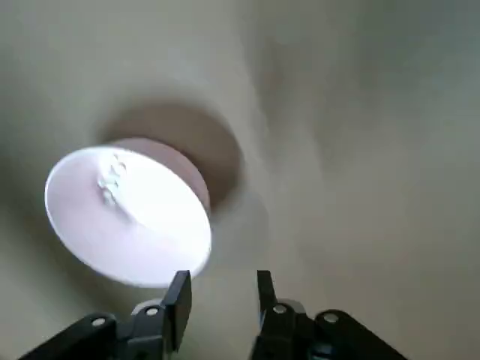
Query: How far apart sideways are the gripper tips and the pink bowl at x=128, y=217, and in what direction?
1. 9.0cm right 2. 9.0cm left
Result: 2
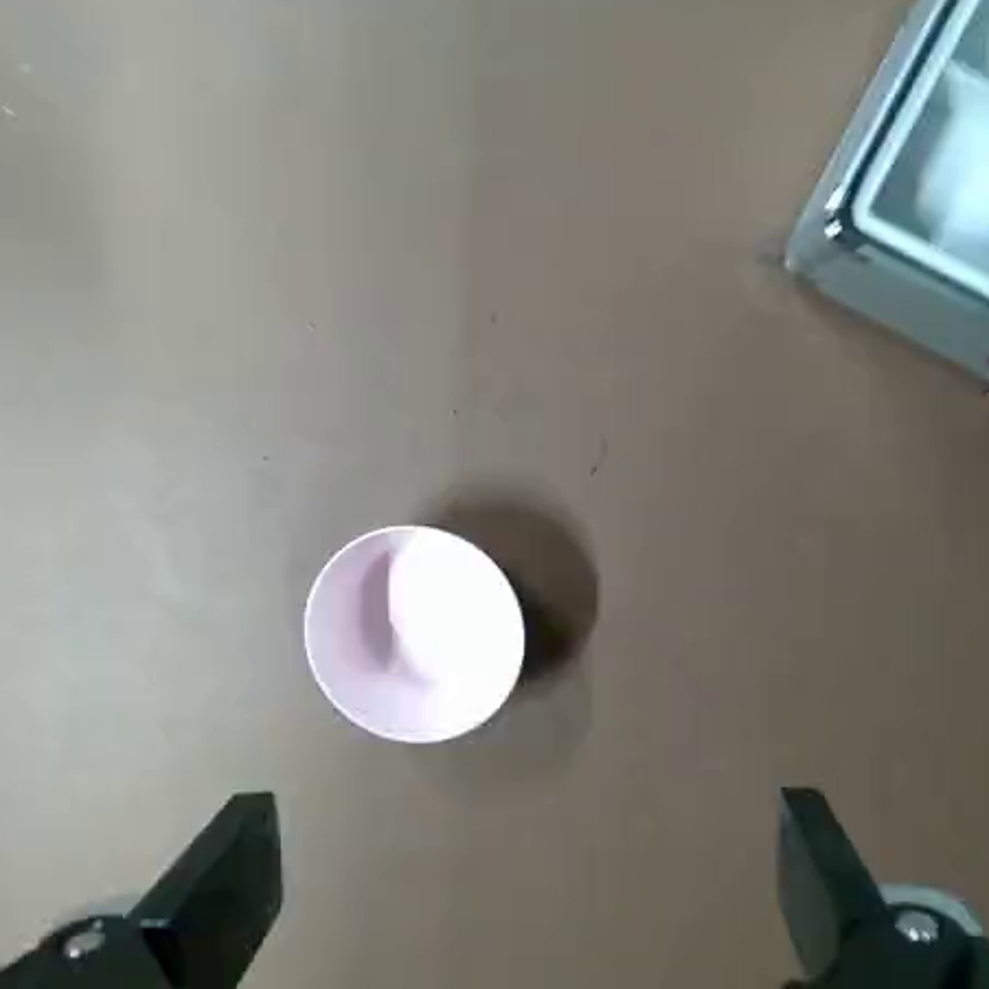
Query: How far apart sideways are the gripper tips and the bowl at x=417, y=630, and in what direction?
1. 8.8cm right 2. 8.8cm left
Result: 2
